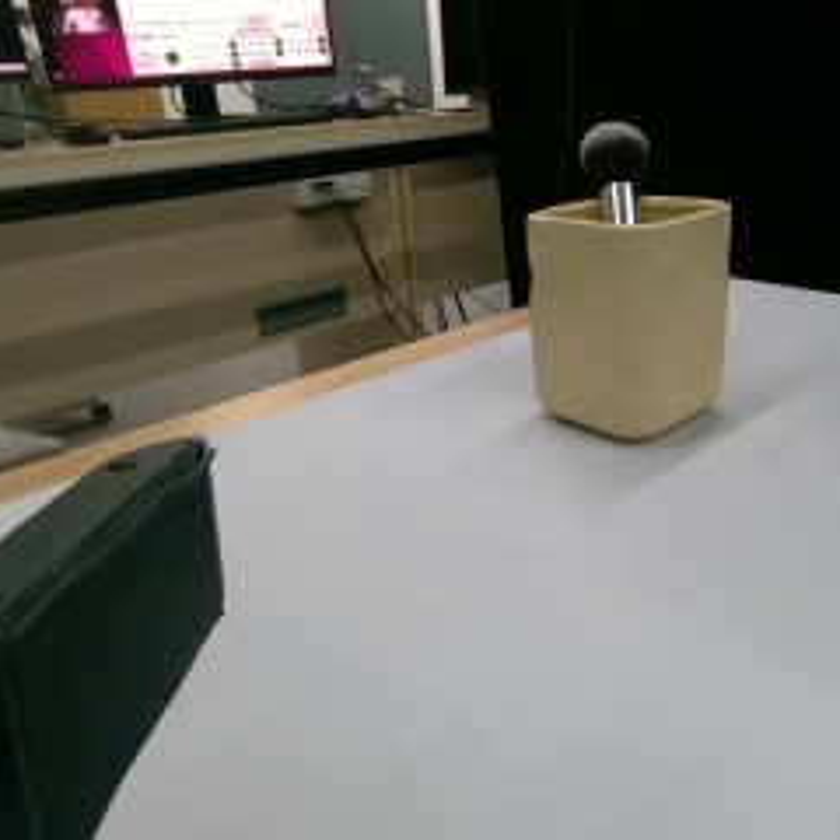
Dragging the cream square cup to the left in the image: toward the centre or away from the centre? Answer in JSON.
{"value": "toward the centre"}
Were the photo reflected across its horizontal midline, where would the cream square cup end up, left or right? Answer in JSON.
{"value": "right"}
